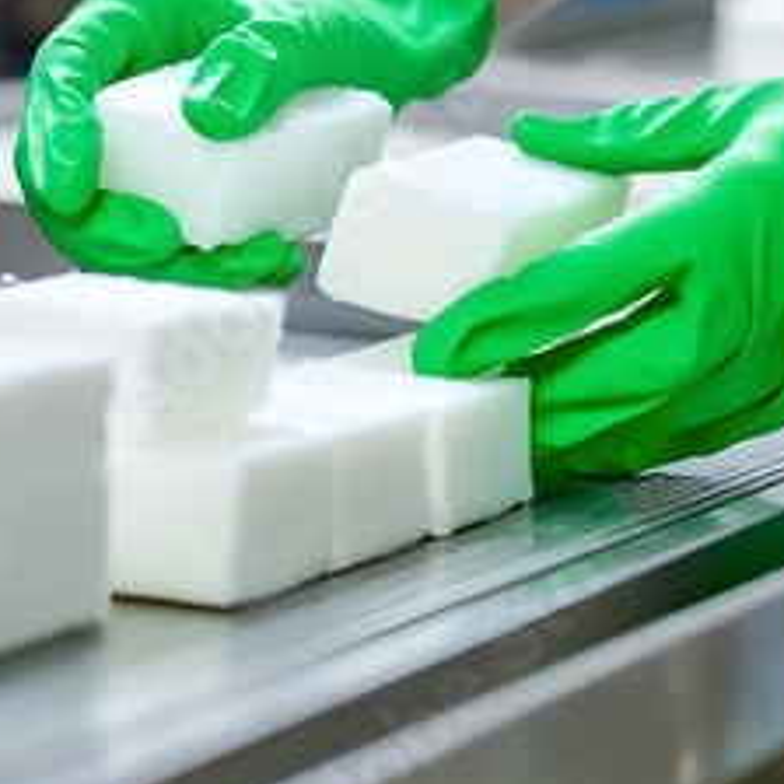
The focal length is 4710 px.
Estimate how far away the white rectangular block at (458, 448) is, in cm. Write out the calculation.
Opposite edges: (288, 372), (530, 498)
True size: about 5.9 cm
Apparent size = sqrt((530 - 288)^2 + (498 - 372)^2) = 273 px
Depth = focal length * true size / apparent size = 4710 * 5.9 / 273 = 101.8 cm
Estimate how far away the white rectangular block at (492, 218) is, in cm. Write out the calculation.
Opposite edges: (317, 281), (628, 179)
True size: about 7.3 cm
Apparent size = sqrt((628 - 317)^2 + (281 - 179)^2) = 327 px
Depth = focal length * true size / apparent size = 4710 * 7.3 / 327 = 105.1 cm
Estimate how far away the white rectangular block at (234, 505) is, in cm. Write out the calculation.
Opposite edges: (108, 514), (331, 514)
True size: about 4.5 cm
Apparent size = 331 - 108 = 223 px
Depth = focal length * true size / apparent size = 4710 * 4.5 / 223 = 95.0 cm
